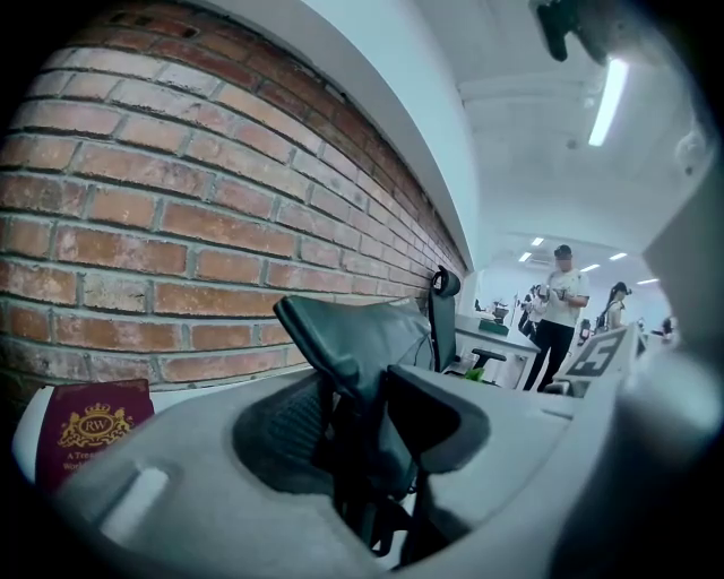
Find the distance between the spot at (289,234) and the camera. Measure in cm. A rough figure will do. 31
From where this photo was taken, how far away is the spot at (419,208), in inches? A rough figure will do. 29
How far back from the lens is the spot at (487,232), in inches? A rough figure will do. 81
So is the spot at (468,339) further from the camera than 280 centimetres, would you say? no
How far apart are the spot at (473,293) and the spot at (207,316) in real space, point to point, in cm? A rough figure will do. 279
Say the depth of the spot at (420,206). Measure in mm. 735
